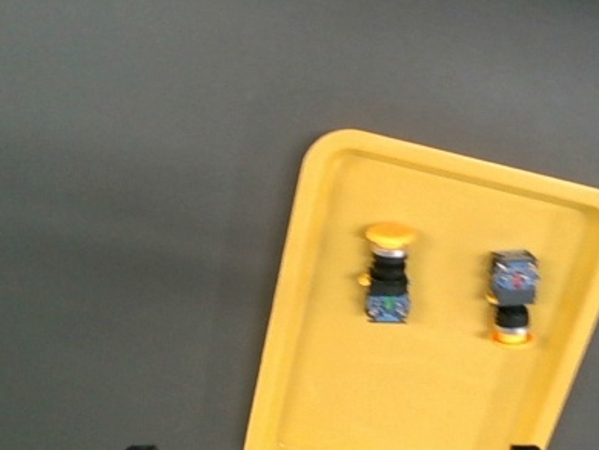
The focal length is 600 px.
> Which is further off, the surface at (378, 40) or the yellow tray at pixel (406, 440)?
The yellow tray at pixel (406, 440), it's more distant.
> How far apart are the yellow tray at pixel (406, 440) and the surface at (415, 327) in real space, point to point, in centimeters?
Roughly 11.8 centimeters in a straight line.
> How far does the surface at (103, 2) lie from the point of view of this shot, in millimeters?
Approximately 476 millimeters.
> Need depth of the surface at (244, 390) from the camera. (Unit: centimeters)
Maybe 55.1 centimeters.
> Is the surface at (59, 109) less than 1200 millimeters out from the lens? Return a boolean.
true
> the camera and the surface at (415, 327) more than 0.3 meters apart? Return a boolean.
true
